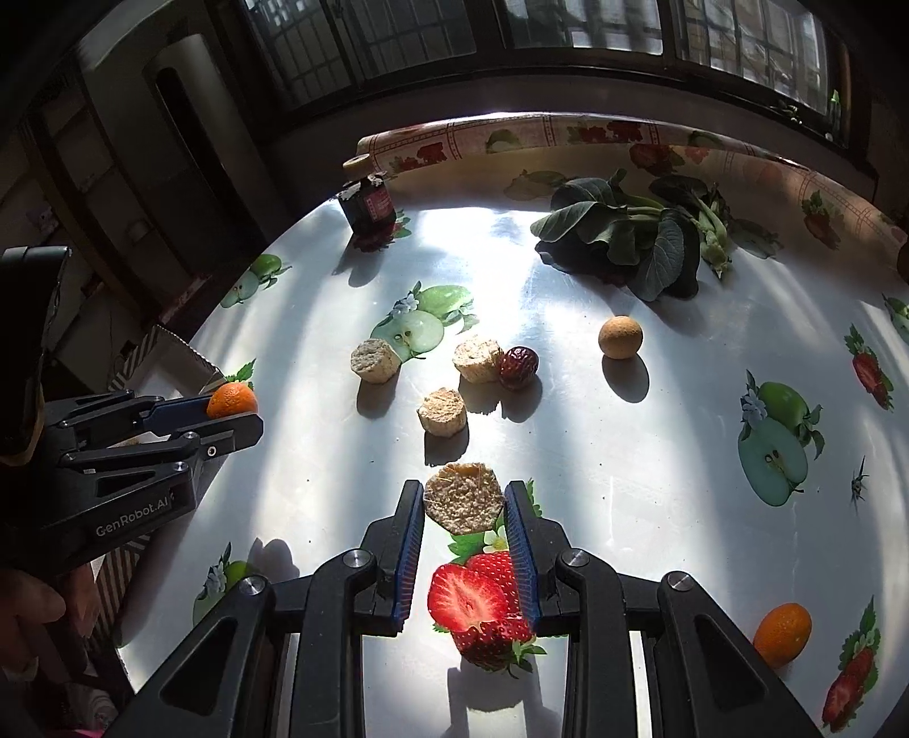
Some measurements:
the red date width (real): 2.2 centimeters
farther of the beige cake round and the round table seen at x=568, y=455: the round table
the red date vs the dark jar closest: the red date
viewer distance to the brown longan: 18.6 centimeters
